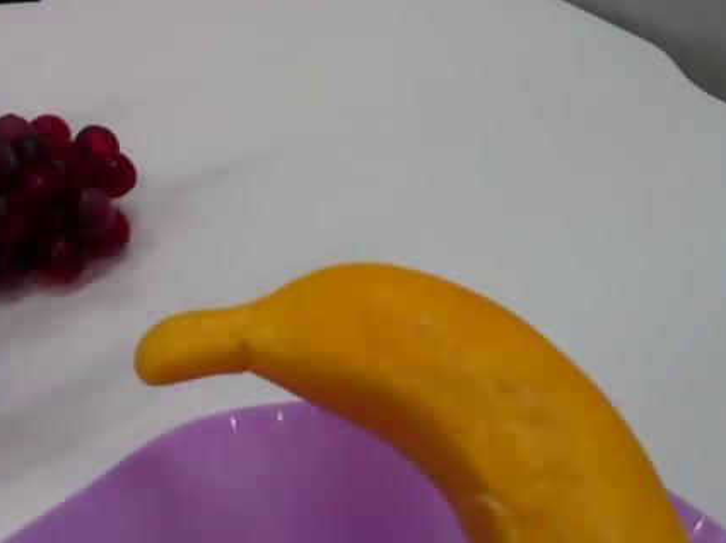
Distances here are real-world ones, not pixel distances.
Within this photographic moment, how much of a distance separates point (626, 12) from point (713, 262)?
0.764 ft

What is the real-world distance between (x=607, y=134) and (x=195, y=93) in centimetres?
21.3

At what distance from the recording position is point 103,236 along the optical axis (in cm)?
41.1

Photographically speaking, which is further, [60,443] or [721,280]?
[721,280]

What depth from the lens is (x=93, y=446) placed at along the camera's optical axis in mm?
347

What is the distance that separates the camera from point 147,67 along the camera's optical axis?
550 mm

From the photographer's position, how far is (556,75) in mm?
580

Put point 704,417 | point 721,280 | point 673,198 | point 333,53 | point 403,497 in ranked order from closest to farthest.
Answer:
1. point 403,497
2. point 704,417
3. point 721,280
4. point 673,198
5. point 333,53

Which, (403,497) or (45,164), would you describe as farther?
(45,164)

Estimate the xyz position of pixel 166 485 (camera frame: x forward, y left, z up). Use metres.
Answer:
(0.303, 0.057, -0.062)

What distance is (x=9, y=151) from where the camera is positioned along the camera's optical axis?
39.8cm

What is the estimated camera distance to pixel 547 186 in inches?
19.36

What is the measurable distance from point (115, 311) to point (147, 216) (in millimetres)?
62

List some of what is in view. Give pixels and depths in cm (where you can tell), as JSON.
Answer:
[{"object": "banana", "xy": [515, 441]}, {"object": "grape", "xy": [2, 193], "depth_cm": 39.4}]

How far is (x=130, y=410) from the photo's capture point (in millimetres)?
360

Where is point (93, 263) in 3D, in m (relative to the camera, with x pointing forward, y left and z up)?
(0.421, 0.108, 0.003)

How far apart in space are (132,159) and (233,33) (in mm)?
141

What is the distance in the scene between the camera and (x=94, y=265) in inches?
16.52
